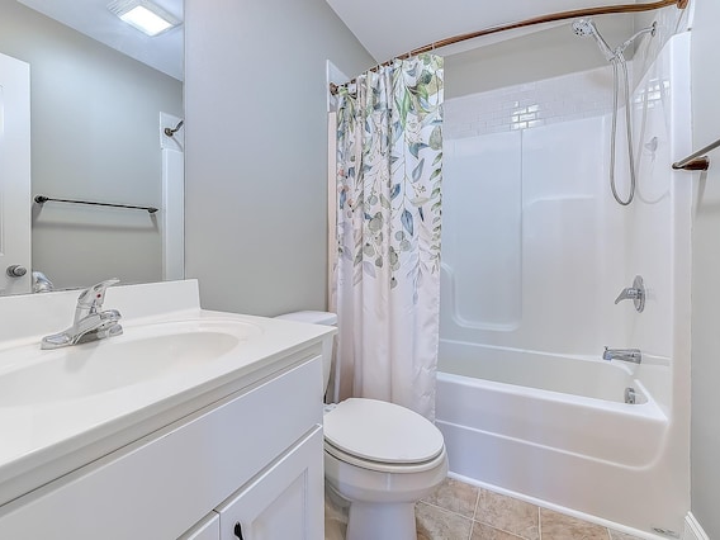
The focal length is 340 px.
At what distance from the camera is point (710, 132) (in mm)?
1075

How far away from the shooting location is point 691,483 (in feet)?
3.79

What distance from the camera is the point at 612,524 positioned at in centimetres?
125

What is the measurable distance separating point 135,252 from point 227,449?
2.19 ft

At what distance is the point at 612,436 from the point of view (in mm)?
1242

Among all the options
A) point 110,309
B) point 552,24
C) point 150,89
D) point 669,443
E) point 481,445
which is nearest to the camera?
point 110,309

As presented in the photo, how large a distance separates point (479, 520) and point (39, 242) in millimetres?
1652

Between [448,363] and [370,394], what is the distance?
0.87 meters

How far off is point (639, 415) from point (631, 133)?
4.41 feet

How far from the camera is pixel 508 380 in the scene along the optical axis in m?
2.05

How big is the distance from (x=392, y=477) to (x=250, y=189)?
3.52ft

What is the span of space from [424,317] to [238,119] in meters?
1.06

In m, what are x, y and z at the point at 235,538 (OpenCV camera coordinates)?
(-0.21, 0.45, 0.57)

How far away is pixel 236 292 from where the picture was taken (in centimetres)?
123

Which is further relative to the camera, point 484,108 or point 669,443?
point 484,108

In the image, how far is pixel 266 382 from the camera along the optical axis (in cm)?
64

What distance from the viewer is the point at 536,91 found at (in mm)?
2046

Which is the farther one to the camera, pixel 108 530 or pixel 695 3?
pixel 695 3

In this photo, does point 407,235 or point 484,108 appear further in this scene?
point 484,108

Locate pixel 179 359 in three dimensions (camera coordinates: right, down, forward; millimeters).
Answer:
(-443, 219, 837)

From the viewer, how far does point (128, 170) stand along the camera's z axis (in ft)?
3.11

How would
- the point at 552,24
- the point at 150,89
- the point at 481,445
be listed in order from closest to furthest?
the point at 150,89 < the point at 481,445 < the point at 552,24

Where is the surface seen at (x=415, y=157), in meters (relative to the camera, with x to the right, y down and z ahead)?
(0.24, -0.48, 1.47)
